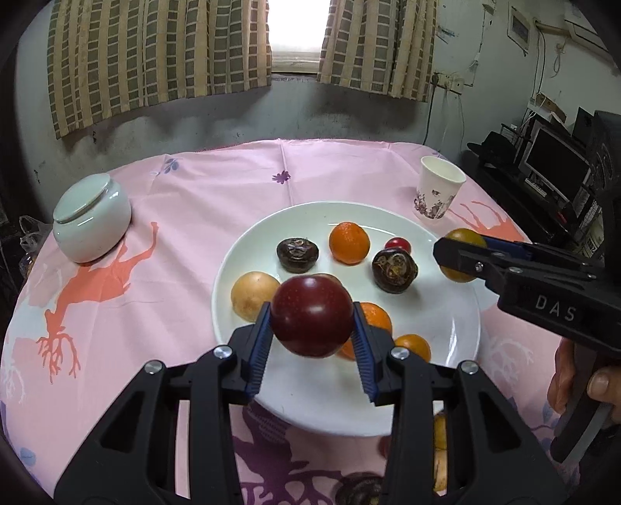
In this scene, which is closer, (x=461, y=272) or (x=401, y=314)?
(x=461, y=272)

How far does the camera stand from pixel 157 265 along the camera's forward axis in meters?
0.236

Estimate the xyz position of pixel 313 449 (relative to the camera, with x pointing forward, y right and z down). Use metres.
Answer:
(0.129, 0.002, 0.150)

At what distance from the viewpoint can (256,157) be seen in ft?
1.356

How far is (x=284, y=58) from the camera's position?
2.190ft

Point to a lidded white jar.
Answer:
(91, 217)

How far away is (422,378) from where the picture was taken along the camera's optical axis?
6.2 cm

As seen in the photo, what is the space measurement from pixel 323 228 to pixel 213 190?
7.04 inches

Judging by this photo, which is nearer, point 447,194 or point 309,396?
point 309,396

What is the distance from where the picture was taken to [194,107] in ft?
2.280

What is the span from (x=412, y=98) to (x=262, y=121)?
583 millimetres

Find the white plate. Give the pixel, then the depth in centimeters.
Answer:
(458, 322), 19.6 centimeters

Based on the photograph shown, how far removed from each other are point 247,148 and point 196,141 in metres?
0.517

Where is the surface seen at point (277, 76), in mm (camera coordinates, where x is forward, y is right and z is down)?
(701, -120, -613)

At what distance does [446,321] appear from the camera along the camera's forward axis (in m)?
0.205

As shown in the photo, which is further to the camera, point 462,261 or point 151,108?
point 151,108

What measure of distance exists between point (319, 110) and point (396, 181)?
62.3 cm

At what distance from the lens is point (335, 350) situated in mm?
105

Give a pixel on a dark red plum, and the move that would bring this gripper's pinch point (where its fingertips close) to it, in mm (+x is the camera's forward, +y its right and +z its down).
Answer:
(311, 316), offset (-32, 1, -5)

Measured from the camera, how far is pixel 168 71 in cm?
50.4
